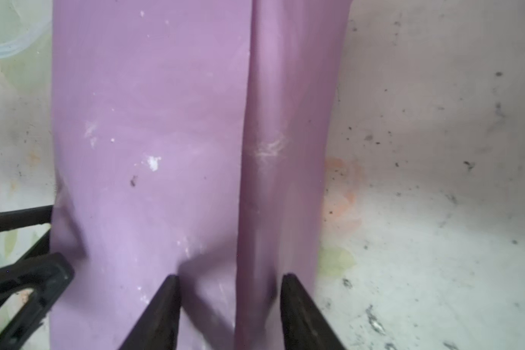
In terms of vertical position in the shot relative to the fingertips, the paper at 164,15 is further up.
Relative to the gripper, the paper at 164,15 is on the left.
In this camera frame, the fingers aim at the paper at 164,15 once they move up.
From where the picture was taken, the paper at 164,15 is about 10cm away.
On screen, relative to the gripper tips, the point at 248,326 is lower.
